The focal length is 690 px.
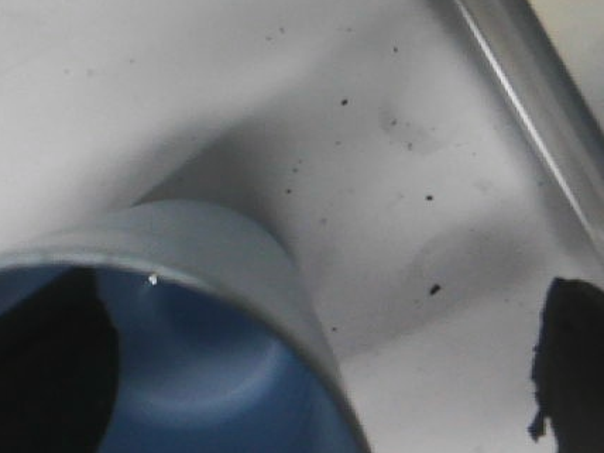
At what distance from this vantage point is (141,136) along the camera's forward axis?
0.160 m

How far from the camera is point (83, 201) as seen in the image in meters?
0.163

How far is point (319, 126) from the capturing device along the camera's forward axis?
0.159m

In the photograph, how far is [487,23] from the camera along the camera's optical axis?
12.8 cm

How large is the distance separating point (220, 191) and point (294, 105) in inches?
1.04

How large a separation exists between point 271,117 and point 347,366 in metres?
0.063

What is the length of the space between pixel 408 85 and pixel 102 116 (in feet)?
0.231

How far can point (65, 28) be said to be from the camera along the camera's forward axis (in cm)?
15.5

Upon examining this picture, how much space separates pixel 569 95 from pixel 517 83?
1.2 centimetres

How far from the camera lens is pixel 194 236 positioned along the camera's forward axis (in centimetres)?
13.0

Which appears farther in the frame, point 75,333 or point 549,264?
point 549,264

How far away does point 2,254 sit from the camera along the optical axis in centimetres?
15.7

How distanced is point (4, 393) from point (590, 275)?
0.132m

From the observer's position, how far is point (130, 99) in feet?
0.519

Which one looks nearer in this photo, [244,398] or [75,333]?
[75,333]

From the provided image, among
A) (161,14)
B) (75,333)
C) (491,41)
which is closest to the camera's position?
(75,333)

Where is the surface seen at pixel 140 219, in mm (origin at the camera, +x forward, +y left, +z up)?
(144, 33, 2)

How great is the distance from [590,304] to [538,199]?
0.223 ft

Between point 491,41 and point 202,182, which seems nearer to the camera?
point 491,41

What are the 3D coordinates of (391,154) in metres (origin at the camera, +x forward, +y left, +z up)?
(0.160, -0.021, 0.017)

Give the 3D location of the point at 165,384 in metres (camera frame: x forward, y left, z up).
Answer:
(0.172, 0.032, -0.037)

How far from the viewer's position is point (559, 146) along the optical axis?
0.132 metres

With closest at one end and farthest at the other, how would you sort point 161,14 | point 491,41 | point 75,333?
point 75,333 < point 491,41 < point 161,14
